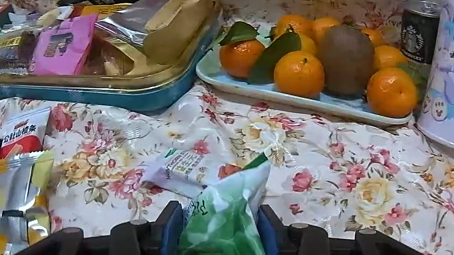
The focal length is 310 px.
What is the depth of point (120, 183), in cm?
19.6
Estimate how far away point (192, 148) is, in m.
0.209
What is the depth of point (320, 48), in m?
0.246
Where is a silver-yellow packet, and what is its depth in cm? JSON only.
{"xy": [21, 219], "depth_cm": 16.0}
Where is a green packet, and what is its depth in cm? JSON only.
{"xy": [219, 247], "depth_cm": 11.5}
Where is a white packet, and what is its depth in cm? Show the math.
Location: (180, 172)
Edges: (183, 195), (197, 153)
Size in pixels = √((197 − 183)² + (195 − 153)²) = 44 px
True size ≈ 2.9 cm
Depth = focal length × true size ÷ size in pixels = 310 × 2.9 ÷ 44 = 20.4 cm
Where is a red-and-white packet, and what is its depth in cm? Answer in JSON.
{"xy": [25, 128], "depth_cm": 22.0}
